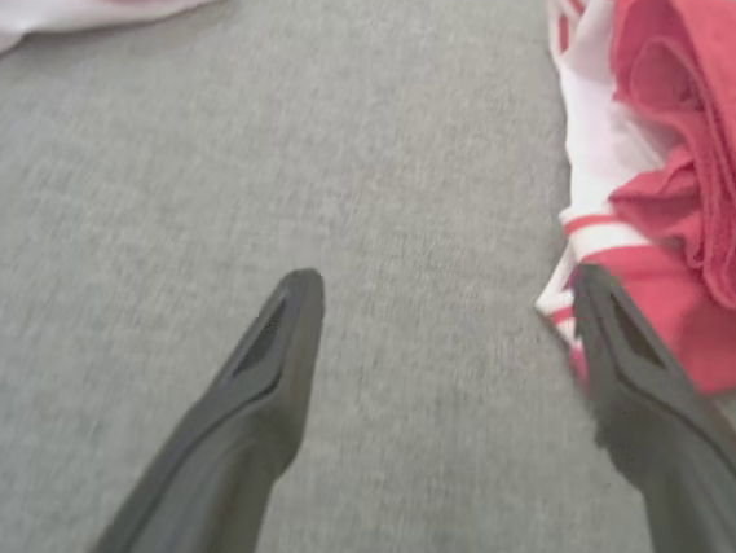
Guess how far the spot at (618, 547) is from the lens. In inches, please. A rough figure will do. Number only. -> 6
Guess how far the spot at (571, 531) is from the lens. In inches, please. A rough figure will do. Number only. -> 6
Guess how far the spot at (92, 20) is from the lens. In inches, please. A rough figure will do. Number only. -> 8
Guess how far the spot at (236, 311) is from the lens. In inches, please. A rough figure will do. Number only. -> 6
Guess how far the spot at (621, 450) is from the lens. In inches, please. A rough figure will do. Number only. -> 3
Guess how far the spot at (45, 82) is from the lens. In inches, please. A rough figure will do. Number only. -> 7
